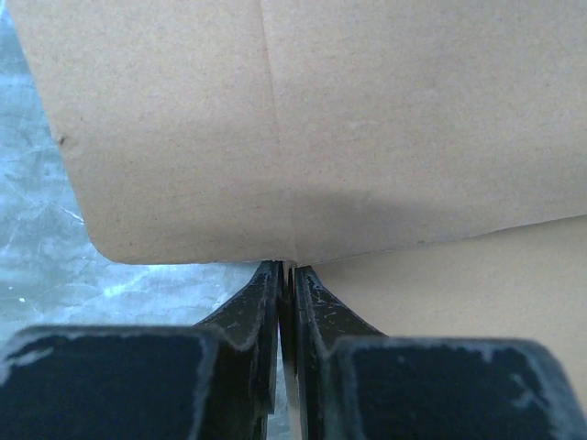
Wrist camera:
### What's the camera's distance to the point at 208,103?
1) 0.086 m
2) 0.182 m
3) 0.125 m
3)

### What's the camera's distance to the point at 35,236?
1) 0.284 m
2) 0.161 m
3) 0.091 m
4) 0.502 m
2)

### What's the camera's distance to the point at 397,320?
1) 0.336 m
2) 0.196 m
2)

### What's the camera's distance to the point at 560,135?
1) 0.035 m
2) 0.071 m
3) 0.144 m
3)

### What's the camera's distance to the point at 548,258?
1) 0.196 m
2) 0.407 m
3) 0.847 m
1)

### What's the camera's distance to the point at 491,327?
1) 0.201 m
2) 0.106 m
1)

